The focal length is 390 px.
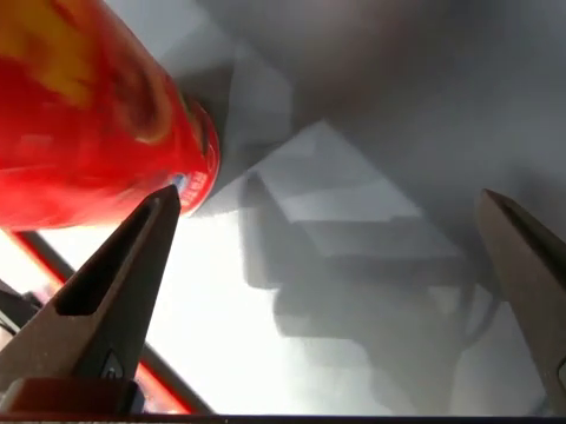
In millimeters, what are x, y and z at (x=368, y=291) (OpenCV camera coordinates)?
(42, 39, 186)

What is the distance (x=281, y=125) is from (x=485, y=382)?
6.31 inches

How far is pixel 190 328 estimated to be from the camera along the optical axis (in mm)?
191

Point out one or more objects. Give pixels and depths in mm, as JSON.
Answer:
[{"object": "can", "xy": [45, 118], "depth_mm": 78}]

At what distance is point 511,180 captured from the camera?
18.6 centimetres

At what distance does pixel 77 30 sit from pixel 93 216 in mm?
58

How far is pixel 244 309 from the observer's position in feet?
0.622

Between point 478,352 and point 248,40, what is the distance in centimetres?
19.4

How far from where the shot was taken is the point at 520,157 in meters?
0.187

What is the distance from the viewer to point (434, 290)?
184mm

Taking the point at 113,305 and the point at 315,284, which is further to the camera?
the point at 315,284

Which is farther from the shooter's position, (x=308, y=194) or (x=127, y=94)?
(x=308, y=194)

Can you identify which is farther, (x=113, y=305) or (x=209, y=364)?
(x=209, y=364)

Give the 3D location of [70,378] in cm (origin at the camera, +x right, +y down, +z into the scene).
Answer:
(-3.4, 2.7, 6.4)

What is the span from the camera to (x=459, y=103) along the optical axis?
190 mm

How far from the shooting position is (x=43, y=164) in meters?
0.085

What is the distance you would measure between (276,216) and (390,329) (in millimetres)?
78

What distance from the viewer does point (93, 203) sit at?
0.113 metres
